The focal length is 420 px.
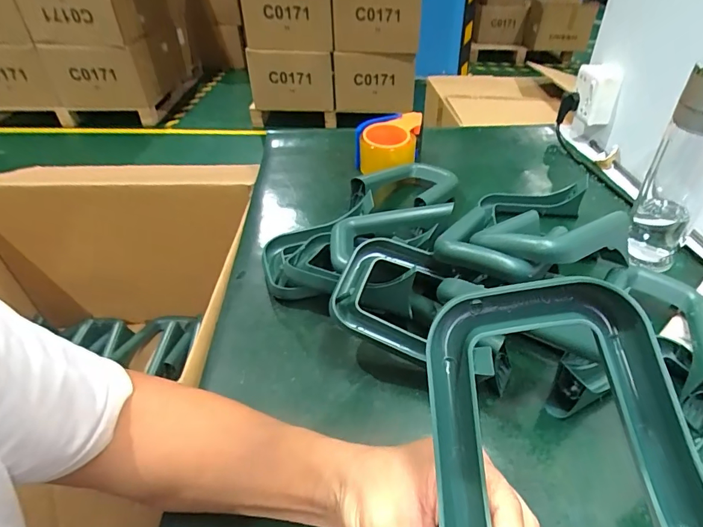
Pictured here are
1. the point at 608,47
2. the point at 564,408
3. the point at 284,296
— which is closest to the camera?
the point at 564,408

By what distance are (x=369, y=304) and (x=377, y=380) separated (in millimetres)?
77

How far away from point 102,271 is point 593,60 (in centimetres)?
101.4

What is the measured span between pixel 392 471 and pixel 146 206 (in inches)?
24.21

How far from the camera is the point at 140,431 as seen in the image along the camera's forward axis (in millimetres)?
305

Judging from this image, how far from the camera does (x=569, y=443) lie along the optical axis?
0.343 metres

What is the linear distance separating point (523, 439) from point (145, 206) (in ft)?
2.080

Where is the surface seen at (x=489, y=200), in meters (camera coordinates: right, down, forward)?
(0.207, -0.094, 0.610)

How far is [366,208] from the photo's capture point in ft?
1.851

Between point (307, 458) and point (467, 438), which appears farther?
point (307, 458)

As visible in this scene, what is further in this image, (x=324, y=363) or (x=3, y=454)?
(x=324, y=363)

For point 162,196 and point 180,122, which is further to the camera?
point 180,122

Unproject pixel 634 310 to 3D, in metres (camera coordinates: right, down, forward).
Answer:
(0.140, 0.024, 0.195)

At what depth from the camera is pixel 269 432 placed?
29.2 centimetres

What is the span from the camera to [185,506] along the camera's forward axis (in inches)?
11.89

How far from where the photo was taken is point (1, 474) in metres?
0.246

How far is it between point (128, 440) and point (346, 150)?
0.618 meters

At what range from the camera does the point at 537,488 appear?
318 mm

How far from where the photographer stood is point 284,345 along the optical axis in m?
0.444

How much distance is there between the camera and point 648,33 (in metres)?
0.795

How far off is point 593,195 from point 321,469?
0.603 metres

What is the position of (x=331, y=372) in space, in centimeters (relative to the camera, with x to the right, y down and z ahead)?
(-1.7, 10.6, 41.5)

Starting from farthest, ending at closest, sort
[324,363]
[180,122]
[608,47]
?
1. [180,122]
2. [608,47]
3. [324,363]
